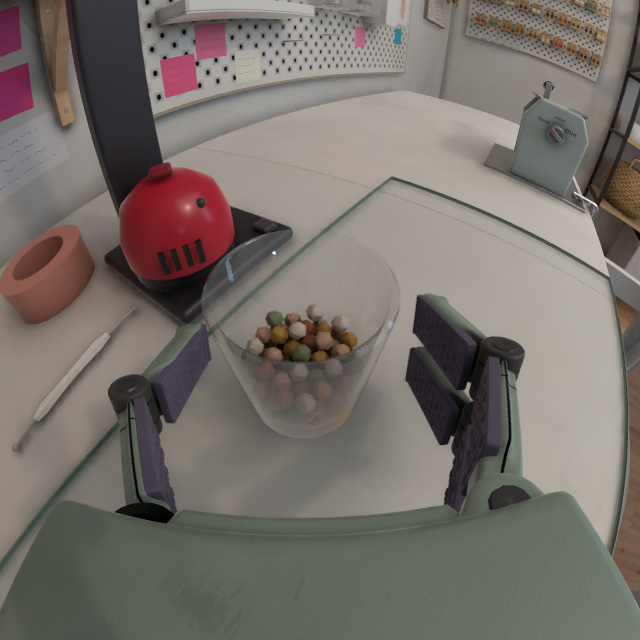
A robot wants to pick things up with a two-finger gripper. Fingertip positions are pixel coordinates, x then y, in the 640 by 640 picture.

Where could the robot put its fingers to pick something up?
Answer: [[63, 367], [82, 389]]

